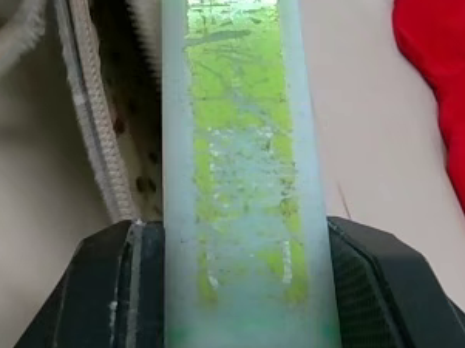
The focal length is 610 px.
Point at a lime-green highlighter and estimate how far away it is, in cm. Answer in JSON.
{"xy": [230, 115], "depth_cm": 9.6}
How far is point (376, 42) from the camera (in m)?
0.450
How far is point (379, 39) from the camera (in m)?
0.459
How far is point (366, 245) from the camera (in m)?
0.082
